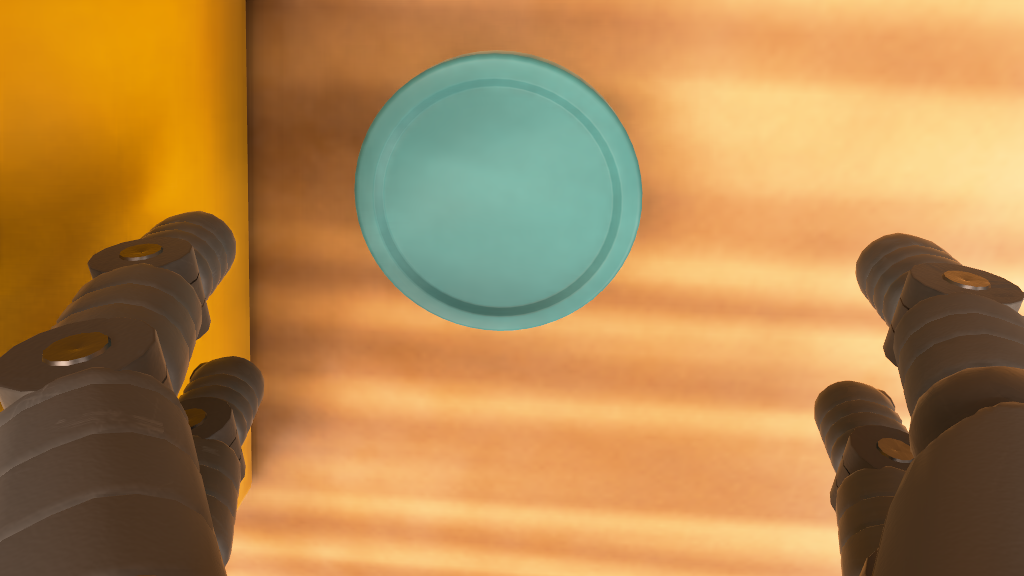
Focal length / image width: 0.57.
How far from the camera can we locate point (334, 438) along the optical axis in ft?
0.804

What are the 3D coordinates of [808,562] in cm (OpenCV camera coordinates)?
(13.2, 12.3, 26.5)

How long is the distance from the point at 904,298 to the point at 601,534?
19.5 centimetres

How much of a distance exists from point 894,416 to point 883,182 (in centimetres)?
9.1

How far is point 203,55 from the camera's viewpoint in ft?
0.497

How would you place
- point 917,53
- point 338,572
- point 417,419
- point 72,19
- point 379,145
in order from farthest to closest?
point 338,572 → point 417,419 → point 917,53 → point 379,145 → point 72,19

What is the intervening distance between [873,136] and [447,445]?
0.614ft

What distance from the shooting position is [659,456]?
0.241 metres

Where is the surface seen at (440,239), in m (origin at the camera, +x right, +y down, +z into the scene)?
(-0.018, -0.012, 0.150)

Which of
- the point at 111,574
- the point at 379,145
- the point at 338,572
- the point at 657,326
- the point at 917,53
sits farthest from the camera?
the point at 338,572

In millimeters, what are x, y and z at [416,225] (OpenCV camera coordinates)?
(-24, -16, 149)

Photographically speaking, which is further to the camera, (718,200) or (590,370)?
(590,370)

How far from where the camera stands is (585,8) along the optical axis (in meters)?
0.169

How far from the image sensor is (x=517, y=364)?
224 millimetres

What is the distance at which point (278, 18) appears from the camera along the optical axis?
0.570ft

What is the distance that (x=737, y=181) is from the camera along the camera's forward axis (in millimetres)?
189

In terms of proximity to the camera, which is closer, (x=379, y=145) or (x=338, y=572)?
(x=379, y=145)

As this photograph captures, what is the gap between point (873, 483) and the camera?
0.357 feet

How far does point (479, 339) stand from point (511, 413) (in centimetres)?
3.6

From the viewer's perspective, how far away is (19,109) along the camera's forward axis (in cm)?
9.9

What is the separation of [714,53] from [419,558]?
0.794 ft

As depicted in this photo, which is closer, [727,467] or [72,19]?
[72,19]
